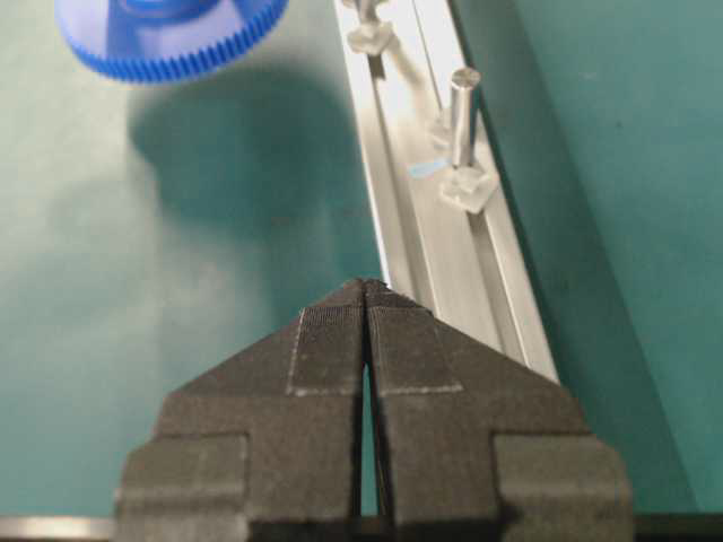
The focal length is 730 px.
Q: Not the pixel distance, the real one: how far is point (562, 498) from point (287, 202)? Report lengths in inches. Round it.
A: 12 inches
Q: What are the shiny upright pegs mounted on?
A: The pegs are mounted on a silver metal rail.
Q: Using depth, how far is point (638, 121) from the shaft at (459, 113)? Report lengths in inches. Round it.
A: 5 inches
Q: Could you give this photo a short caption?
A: Gripper above a workbench with gear and pegs
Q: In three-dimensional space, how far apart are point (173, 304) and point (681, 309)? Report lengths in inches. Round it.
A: 9 inches
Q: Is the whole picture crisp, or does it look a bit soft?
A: A bit soft and blurry
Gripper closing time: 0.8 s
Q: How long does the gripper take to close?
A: The gripper takes 0.8 s to close.
